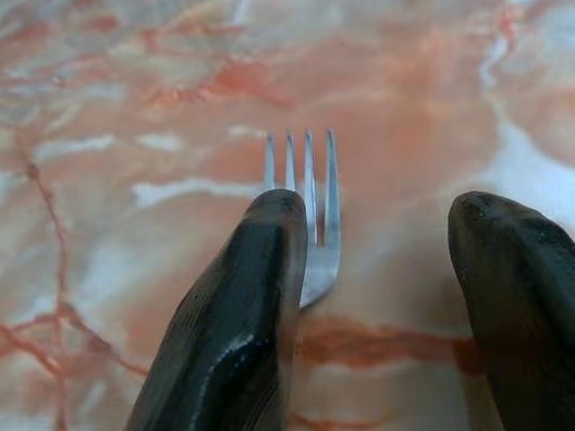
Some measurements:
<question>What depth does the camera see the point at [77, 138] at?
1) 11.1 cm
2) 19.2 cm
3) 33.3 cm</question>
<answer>2</answer>
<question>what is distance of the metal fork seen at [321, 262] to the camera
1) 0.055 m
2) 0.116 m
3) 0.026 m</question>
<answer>2</answer>
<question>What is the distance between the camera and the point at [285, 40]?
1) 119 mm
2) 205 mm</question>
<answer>2</answer>
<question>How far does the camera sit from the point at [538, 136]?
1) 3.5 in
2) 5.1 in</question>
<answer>2</answer>
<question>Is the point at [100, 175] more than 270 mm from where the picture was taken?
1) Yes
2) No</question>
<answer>2</answer>
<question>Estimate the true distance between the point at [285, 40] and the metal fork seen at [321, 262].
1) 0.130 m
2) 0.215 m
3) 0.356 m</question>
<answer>1</answer>
